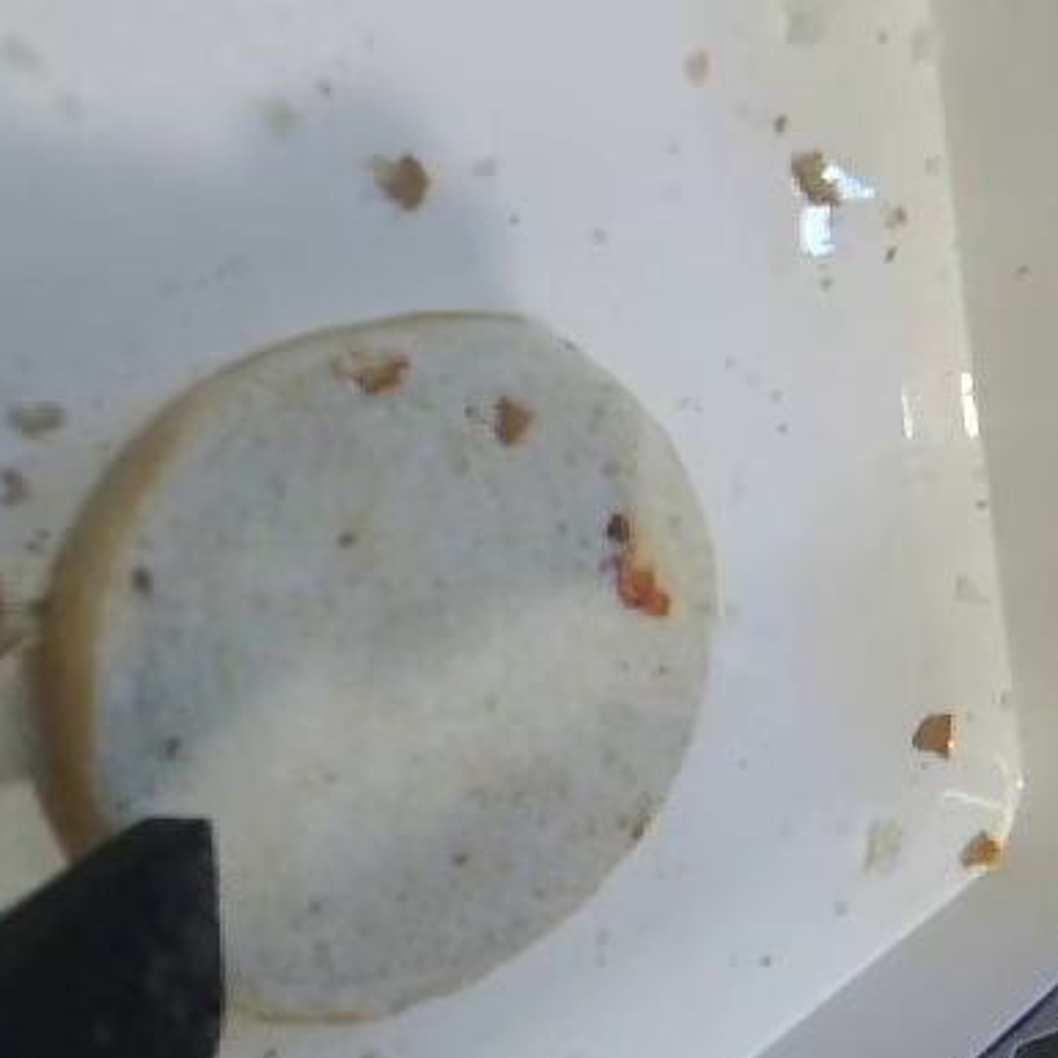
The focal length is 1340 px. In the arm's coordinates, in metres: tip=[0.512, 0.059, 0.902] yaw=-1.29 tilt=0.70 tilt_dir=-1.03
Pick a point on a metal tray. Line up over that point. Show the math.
Metal tray: at (858, 550)
Where the gripper would land: (312, 734)
Error right in the picture: about 0.100 m
Error up in the picture: about 0.012 m
Picture right, in the arm's axes = (cos(yaw), sin(yaw)) = (cos(-1.29), sin(-1.29)) = (0.277, -0.961)
Picture up, in the arm's axes = (-sin(yaw), cos(yaw)) = (0.961, 0.277)
Move = error right * picture right + error up * picture up = 0.100 * (0.277, -0.961) + 0.012 * (0.961, 0.277) = (0.039, -0.093) m
Goal = tip + move = (0.512, 0.059) + (0.039, -0.093) = (0.551, -0.034) m
Length of the move = sqrt(0.039^2 + (-0.093)^2) = 0.101 m
Lined up before the move (within 0.02 m)? 0.101 >= 0.02, so no
